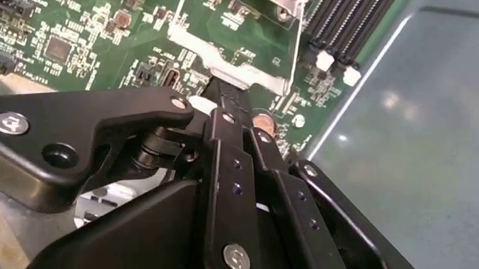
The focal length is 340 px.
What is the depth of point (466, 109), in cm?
14.2
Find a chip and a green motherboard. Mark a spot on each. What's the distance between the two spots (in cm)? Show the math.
Chip: pixel (58, 49), depth: about 17.6 cm
Green motherboard: pixel (95, 32), depth: about 17.6 cm
Difference across the image: about 2.1 cm
Depth difference = 17.6 - 17.6 = 0.0 cm
Distance = sqrt(difference across the image^2 + depth difference^2) = sqrt(2.1^2 + 0.0^2) = 2.1 cm
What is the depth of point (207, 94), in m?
0.16
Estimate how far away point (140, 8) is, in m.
0.18
